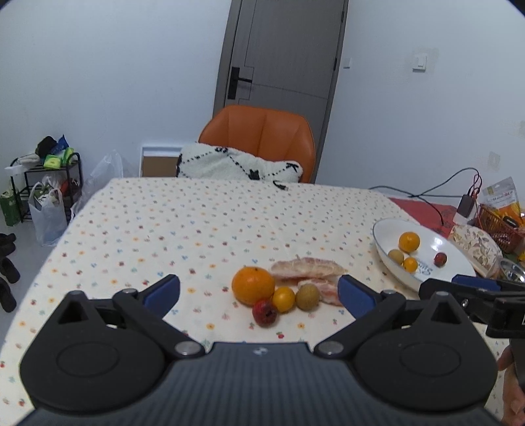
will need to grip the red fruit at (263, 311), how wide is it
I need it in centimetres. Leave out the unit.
2.3
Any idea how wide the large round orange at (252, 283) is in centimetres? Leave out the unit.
4.4
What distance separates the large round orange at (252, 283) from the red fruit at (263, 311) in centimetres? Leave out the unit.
3.1
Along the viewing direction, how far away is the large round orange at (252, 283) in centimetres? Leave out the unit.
23.6
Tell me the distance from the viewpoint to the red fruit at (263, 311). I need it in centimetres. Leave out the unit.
21.9
